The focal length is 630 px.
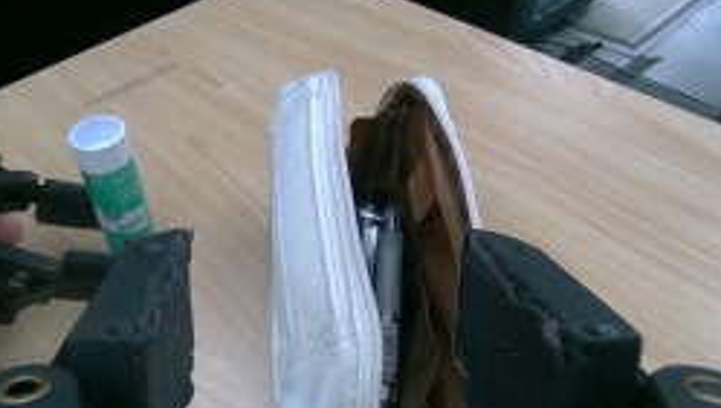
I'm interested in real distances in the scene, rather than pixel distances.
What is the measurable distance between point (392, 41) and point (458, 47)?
5.1 cm

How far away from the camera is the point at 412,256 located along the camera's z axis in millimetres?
267

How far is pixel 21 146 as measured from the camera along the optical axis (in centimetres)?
40.7

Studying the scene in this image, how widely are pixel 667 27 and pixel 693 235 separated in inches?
64.75

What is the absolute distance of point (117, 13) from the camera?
1.104 meters

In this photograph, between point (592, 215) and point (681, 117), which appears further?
point (681, 117)

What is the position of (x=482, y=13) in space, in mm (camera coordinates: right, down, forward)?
(261, -420, 1464)

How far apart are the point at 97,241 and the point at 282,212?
0.174 meters

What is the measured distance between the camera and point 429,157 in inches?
10.05

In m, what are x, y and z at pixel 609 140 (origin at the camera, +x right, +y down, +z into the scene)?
(0.154, -0.039, 0.422)

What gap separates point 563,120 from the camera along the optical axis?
1.431 feet

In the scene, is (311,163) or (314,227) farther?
(311,163)

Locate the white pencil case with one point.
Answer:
(343, 357)

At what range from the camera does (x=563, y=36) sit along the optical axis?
69.46 inches

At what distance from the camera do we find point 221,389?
0.921ft

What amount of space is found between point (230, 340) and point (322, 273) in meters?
0.129

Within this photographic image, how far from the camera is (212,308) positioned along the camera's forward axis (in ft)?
1.028

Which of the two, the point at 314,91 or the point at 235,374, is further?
the point at 235,374
